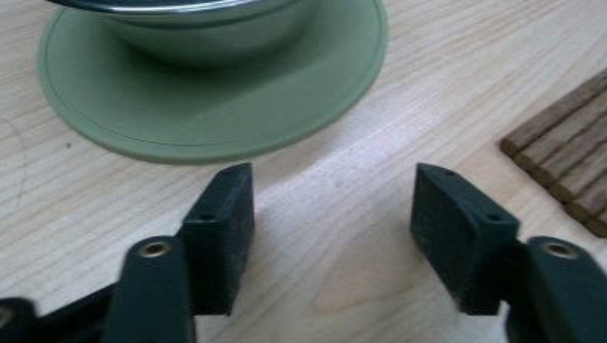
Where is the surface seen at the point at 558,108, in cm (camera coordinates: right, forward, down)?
(10.1, 13.0, -2.5)

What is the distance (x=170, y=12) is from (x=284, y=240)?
0.237ft

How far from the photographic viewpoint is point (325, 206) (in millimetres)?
113

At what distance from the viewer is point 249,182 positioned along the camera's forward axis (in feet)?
0.295

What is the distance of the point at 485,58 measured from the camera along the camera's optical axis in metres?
0.150

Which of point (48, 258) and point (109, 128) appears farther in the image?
point (109, 128)

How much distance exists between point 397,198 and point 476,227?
0.049m

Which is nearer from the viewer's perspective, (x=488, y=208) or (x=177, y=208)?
(x=488, y=208)

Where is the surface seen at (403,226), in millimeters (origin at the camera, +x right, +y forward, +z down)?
(33, 109, 18)

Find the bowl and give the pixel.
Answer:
(199, 17)

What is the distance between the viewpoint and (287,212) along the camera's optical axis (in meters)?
0.112

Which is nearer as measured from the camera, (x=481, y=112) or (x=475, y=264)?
(x=475, y=264)

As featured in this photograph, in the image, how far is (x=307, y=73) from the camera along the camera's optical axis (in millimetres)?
139

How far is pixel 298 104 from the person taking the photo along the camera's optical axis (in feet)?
0.429

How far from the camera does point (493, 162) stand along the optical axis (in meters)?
0.122

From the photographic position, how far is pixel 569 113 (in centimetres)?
13.0

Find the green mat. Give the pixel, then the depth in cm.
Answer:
[205, 118], 12.7 cm

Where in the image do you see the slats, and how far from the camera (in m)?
(571, 148), 0.119 m

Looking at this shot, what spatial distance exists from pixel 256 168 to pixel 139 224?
0.043m

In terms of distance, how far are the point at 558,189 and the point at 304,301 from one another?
9.3 cm
